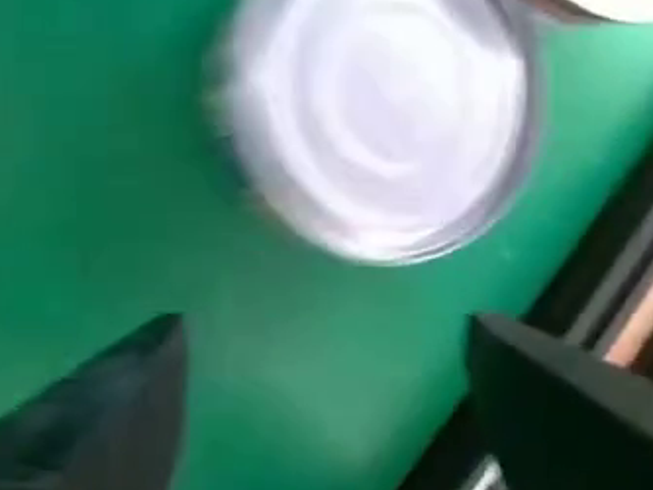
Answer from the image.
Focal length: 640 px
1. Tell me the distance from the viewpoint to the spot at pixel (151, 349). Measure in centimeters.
8.6 centimeters.
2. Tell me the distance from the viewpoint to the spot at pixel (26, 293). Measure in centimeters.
15.8 centimeters.
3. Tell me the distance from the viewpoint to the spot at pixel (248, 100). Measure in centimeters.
14.9 centimeters.
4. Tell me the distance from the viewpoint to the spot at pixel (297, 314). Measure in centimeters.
19.1 centimeters.
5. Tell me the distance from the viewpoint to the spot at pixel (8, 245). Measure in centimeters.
15.5 centimeters.
